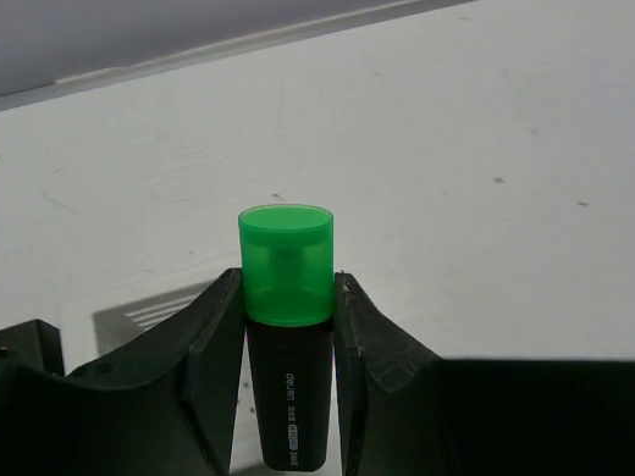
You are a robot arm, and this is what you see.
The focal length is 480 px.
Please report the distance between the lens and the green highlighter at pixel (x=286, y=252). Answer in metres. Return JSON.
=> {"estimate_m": 0.120}
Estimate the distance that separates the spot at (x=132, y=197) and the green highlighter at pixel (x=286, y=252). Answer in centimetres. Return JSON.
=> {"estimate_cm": 33.5}
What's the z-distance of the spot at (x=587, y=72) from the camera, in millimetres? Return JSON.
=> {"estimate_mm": 509}
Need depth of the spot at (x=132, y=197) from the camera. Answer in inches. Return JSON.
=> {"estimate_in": 16.3}
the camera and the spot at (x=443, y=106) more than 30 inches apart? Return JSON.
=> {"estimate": false}
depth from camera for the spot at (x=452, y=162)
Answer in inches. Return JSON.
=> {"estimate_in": 17.8}
